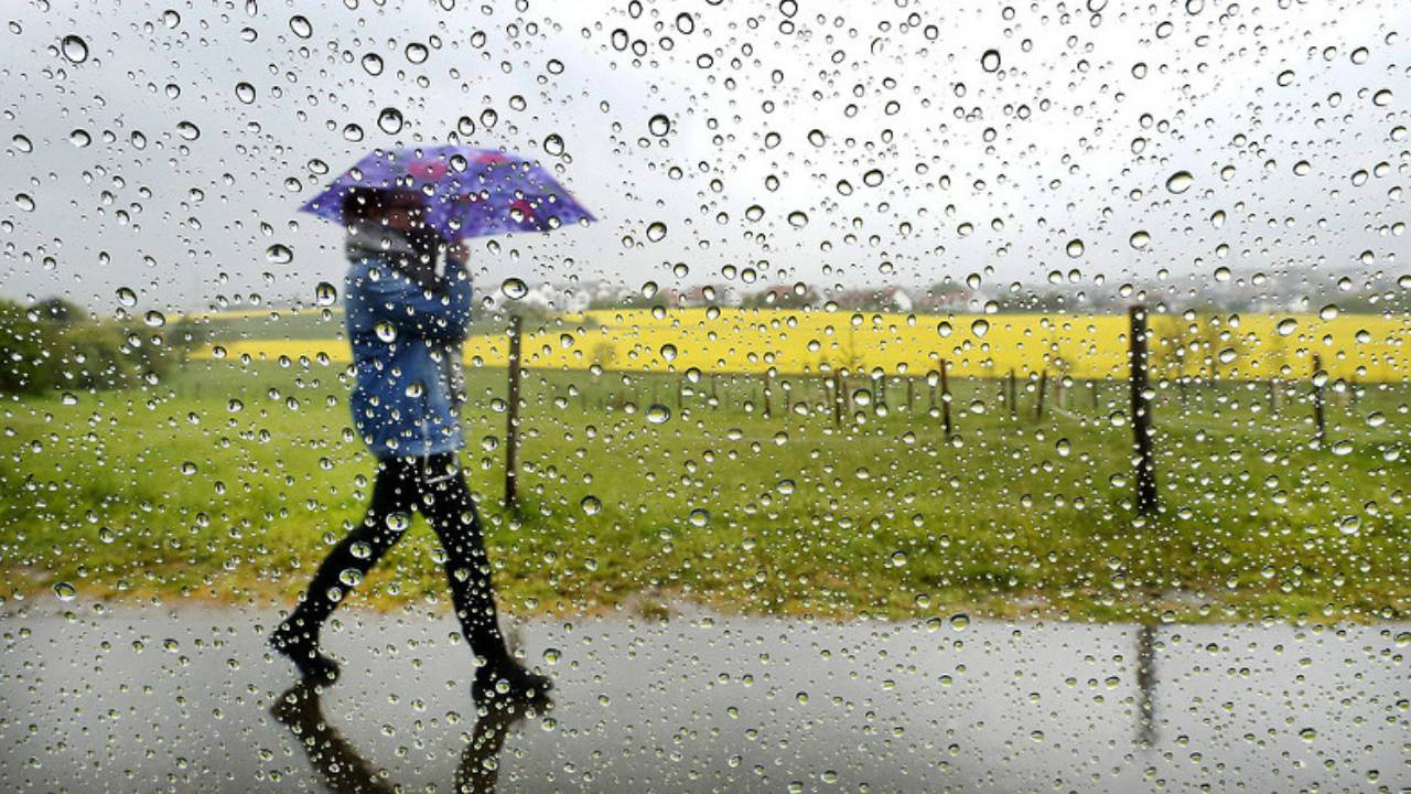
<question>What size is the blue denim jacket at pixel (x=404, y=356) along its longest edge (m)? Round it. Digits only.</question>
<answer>0.7</answer>
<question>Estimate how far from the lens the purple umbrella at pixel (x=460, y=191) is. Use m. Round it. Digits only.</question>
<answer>2.6</answer>
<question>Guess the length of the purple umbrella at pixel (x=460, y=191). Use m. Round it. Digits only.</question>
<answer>0.9</answer>
